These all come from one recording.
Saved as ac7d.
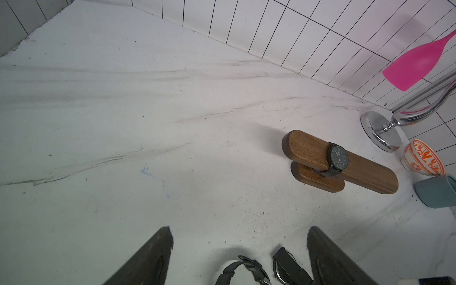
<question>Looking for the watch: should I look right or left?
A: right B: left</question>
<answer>A</answer>
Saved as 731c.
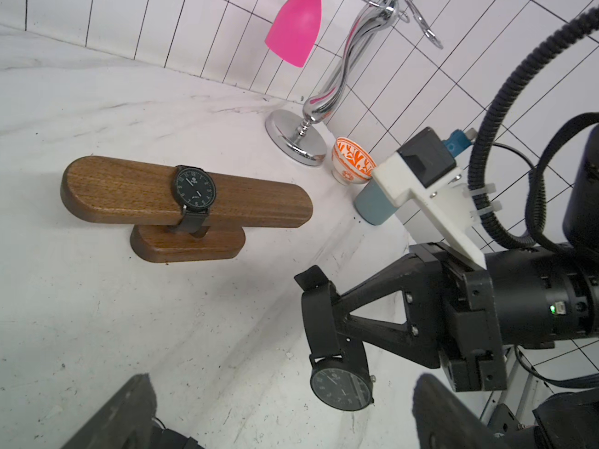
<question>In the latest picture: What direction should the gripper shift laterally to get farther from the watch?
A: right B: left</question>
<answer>A</answer>
